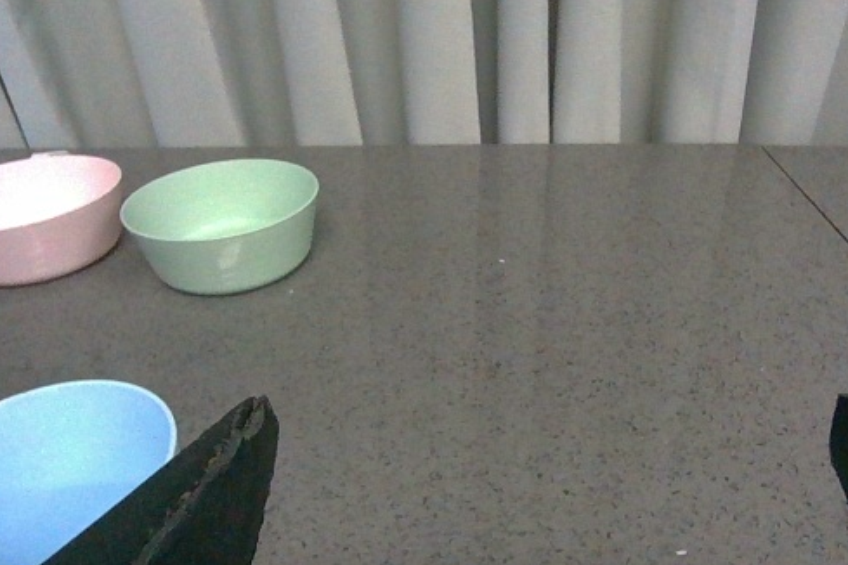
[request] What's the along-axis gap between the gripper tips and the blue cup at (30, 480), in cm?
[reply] 7.9 cm
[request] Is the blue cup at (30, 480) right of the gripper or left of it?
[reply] Left
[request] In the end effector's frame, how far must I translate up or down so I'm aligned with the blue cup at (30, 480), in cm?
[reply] 10.5 cm down
